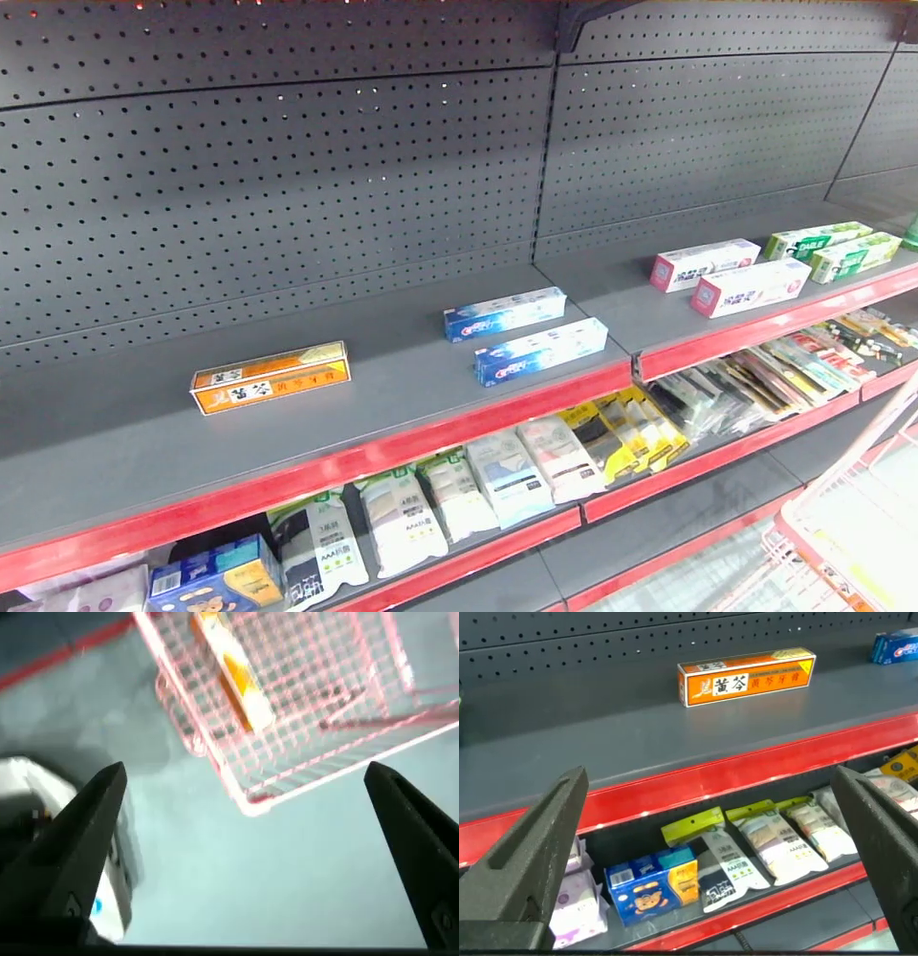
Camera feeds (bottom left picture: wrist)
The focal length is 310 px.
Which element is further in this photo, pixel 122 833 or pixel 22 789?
pixel 122 833

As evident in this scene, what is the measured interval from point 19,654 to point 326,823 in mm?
1149

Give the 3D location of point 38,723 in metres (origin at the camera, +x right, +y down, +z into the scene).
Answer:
(-0.588, -0.187, 0.954)

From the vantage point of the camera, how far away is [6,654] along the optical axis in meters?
0.85

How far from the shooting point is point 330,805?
1213 millimetres

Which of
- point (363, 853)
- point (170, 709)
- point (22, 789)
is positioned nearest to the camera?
point (22, 789)

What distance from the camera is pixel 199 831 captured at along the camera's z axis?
3.757 feet

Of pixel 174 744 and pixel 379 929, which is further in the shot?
pixel 379 929

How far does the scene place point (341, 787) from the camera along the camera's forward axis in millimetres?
1198

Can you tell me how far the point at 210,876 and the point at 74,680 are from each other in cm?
81.8

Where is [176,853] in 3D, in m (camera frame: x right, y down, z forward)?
(-0.195, 0.256, 1.154)

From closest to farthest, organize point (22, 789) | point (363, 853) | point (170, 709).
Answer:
point (22, 789), point (170, 709), point (363, 853)

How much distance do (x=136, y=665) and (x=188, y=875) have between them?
0.76 meters

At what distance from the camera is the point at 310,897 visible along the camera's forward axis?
1337 mm

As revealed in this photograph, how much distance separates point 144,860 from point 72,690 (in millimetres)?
623

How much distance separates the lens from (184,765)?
1.07m

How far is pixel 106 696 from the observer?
0.97 meters

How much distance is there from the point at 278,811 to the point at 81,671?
799 millimetres

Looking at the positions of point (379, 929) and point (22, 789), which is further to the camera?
point (379, 929)

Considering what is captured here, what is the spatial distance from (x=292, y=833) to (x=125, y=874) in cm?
63.8

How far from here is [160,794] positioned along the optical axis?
1.08 meters

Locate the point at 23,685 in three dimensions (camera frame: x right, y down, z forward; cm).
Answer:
(-60.8, -29.2, 91.2)

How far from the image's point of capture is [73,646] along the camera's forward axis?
0.88 metres
